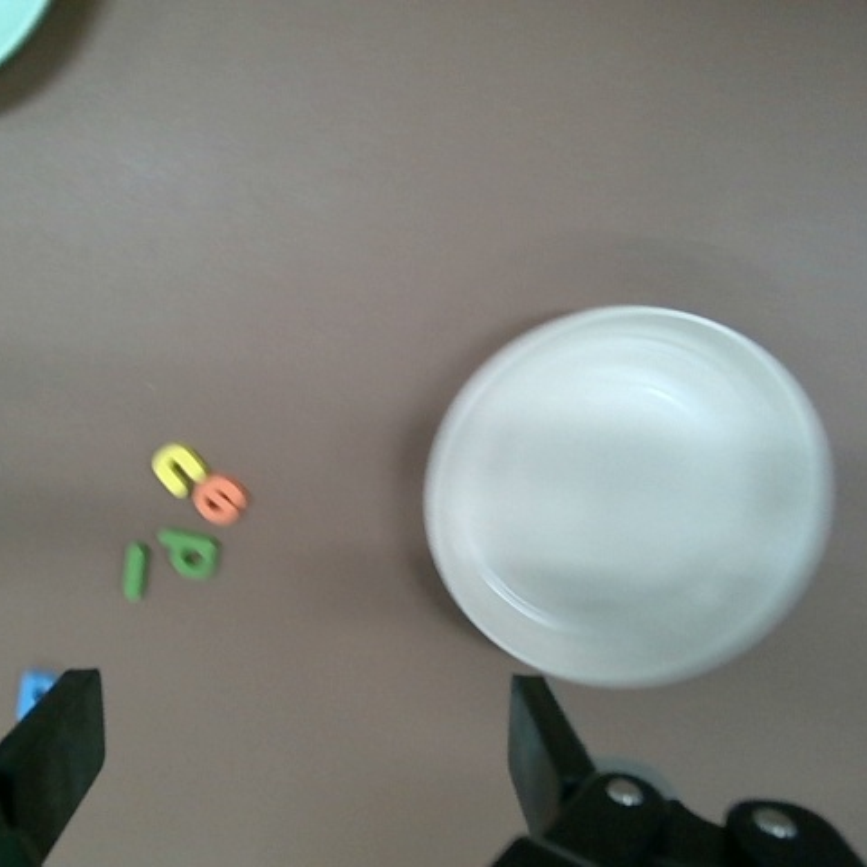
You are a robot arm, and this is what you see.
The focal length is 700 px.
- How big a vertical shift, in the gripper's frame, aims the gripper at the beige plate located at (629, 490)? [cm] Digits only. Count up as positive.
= 0.6
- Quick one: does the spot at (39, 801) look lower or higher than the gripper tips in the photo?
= lower
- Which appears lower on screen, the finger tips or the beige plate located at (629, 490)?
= the finger tips
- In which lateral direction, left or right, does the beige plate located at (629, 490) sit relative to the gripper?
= right
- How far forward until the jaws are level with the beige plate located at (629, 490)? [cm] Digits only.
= 21.1
